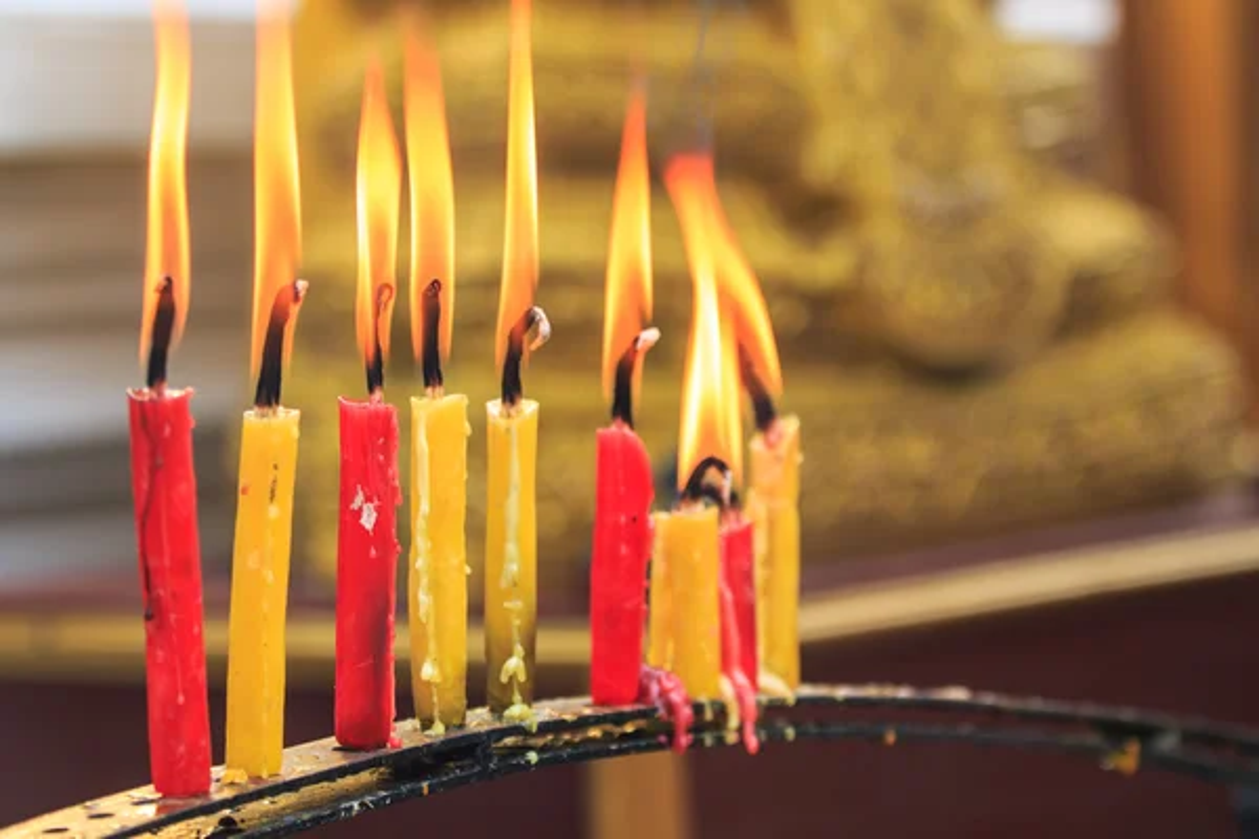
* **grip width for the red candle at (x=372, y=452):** 0.9 cm.
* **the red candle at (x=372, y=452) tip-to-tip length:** 10.5 cm.
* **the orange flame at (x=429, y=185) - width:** 0.7 cm.
